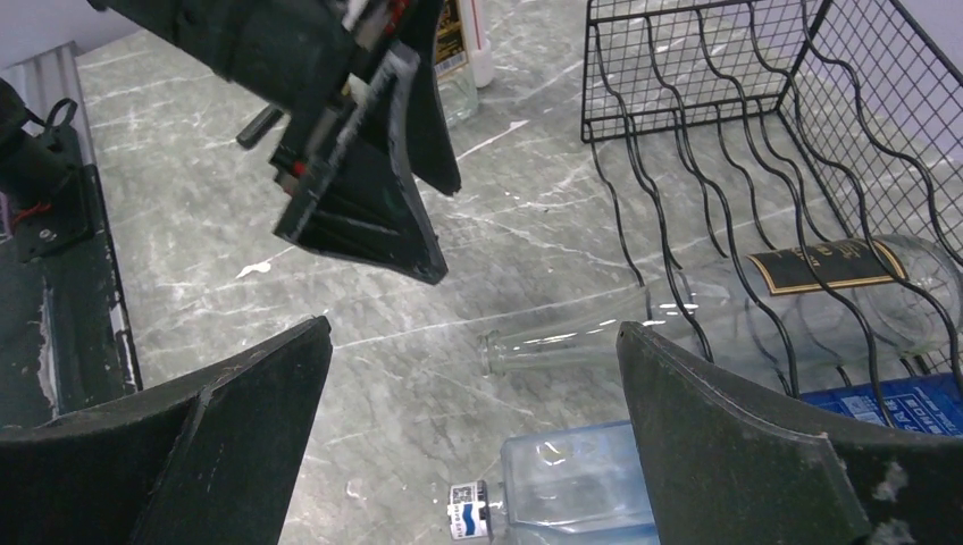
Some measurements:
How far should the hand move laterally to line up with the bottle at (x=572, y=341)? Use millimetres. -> 70 to the right
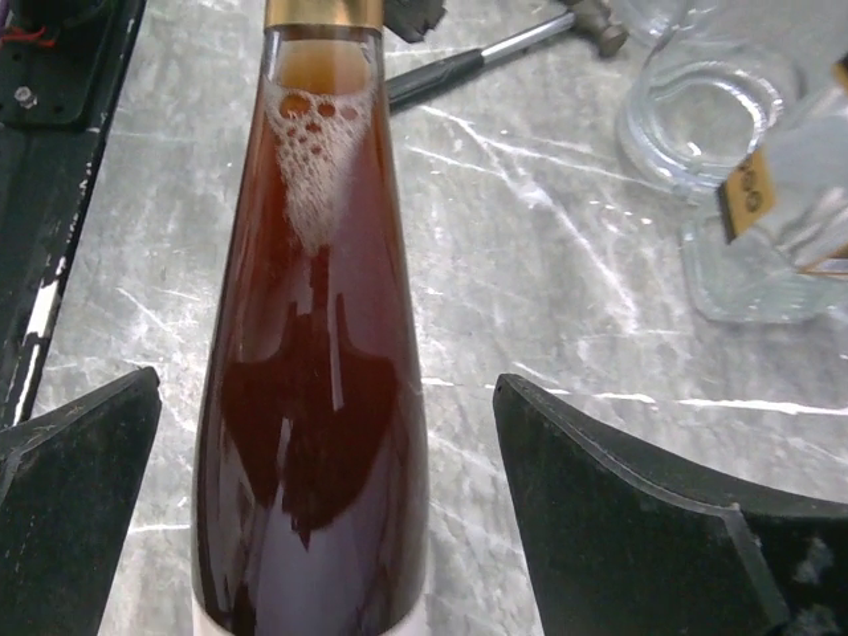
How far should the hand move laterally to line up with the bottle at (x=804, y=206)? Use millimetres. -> 182 to the right
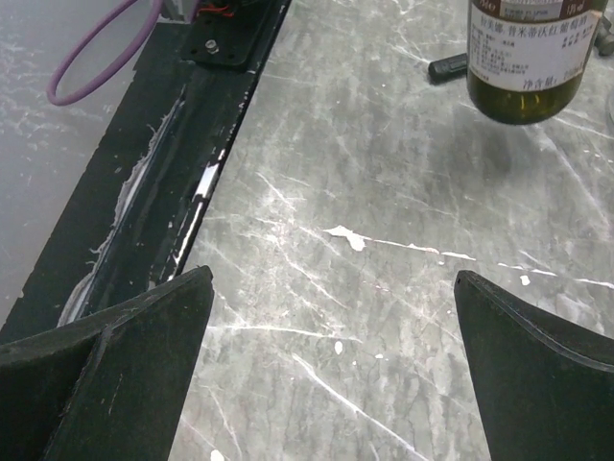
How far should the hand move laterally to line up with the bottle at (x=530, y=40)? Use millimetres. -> 105 to the right
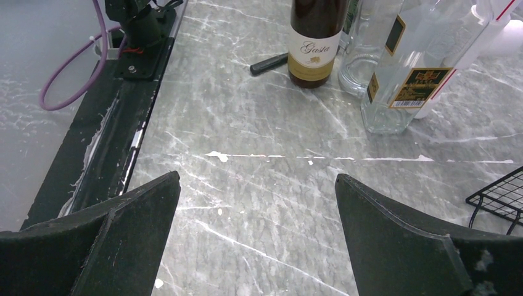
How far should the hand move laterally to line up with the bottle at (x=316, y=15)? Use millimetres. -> 69 to the right
